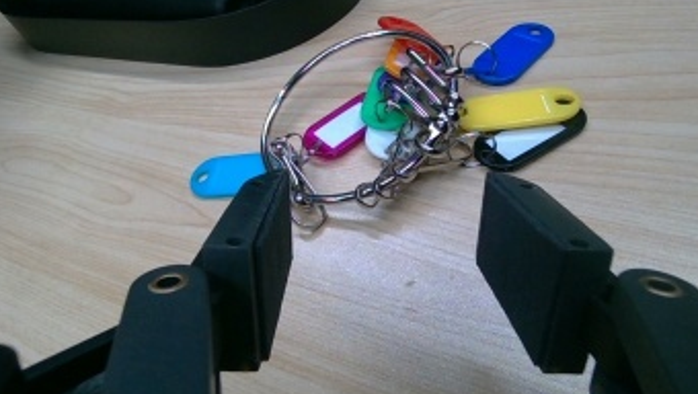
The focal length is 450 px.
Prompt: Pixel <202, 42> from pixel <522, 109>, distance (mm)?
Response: 172mm.

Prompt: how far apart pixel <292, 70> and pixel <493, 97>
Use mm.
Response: 108mm.

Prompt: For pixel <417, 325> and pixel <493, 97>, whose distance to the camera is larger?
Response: Pixel <493, 97>.

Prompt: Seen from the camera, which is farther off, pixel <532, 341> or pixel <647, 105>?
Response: Pixel <647, 105>.

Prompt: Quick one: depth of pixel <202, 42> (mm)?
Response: 244mm.

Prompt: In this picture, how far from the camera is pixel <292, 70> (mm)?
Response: 237mm.

